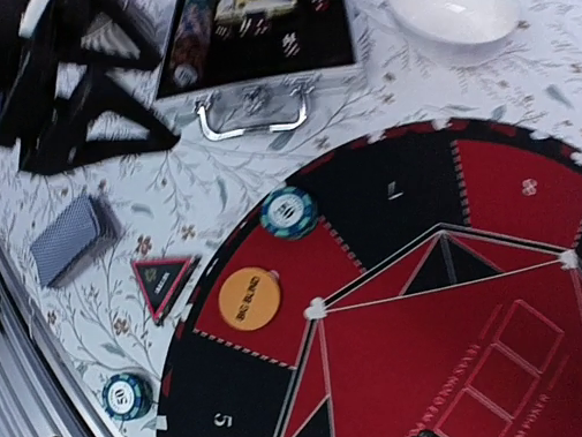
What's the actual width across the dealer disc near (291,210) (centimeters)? 4.2 cm
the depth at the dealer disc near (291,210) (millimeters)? 295 mm
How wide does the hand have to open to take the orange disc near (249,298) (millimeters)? 48 mm
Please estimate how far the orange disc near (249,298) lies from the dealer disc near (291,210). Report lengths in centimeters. 7.4 cm
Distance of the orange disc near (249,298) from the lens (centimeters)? 29.8 cm
